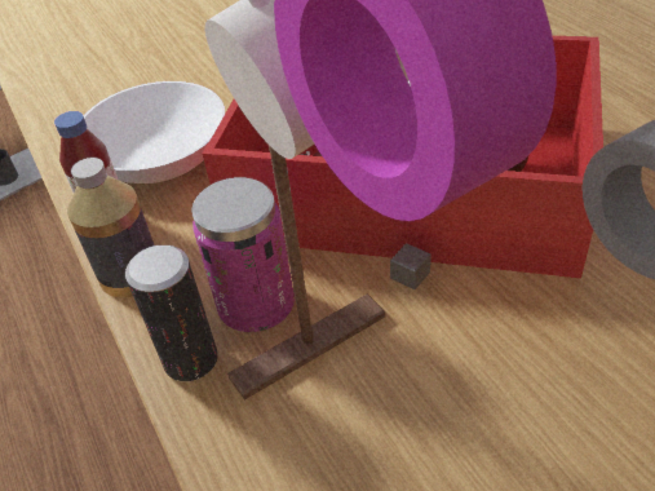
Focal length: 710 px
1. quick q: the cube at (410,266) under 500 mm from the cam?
no
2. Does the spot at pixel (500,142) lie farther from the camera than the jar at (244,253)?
no
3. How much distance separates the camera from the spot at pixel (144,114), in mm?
951
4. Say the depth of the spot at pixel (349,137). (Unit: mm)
315
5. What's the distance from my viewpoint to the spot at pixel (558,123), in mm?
882
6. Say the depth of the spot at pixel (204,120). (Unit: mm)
931
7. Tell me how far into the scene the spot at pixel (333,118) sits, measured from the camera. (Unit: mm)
316
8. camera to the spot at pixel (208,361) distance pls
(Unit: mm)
651
